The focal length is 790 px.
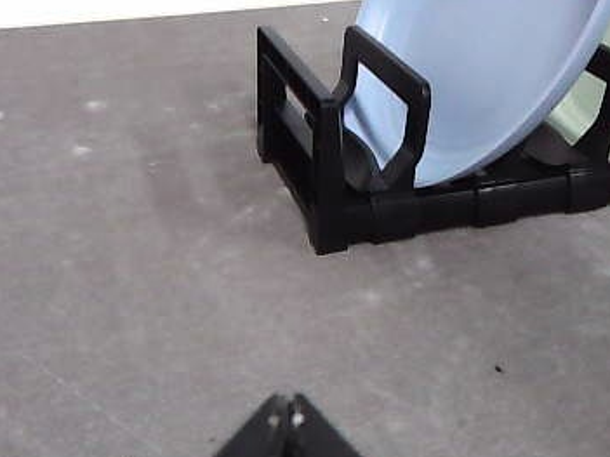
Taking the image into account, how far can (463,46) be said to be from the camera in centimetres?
42.5

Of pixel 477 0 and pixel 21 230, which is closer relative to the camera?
pixel 21 230

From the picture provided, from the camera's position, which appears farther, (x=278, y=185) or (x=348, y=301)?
(x=278, y=185)

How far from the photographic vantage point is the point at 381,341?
327 millimetres

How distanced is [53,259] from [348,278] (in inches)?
5.55

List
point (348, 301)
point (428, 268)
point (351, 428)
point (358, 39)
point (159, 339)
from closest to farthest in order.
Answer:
point (351, 428) < point (159, 339) < point (348, 301) < point (428, 268) < point (358, 39)

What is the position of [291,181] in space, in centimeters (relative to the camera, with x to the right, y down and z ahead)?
(-0.8, -2.6, 43.8)

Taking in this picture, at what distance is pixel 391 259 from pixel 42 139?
0.792ft

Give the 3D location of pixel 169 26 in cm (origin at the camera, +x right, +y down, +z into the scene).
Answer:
(-11.7, -17.4, 69.0)

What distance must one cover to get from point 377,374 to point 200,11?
20.17 inches

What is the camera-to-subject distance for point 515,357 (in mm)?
321

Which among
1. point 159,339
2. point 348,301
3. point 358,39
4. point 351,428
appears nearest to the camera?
point 351,428

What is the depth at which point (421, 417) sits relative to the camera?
0.948 ft

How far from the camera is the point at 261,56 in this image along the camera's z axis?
0.455m

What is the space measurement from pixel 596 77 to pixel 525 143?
1.90 inches

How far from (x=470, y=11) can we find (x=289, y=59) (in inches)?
4.07

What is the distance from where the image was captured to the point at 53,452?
270mm

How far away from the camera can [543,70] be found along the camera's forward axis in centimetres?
36.0

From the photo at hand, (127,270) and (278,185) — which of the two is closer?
(127,270)

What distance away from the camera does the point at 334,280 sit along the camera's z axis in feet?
1.197

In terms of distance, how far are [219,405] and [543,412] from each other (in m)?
0.120

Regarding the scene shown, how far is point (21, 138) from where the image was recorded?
1.612 ft

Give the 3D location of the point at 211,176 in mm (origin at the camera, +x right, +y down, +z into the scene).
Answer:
(-54, -30, 452)
